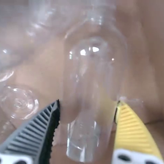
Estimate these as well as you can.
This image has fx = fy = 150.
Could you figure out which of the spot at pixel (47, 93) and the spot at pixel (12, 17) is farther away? the spot at pixel (47, 93)
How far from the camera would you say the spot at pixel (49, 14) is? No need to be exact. 11 centimeters
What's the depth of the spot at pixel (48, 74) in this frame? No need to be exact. 13 centimeters
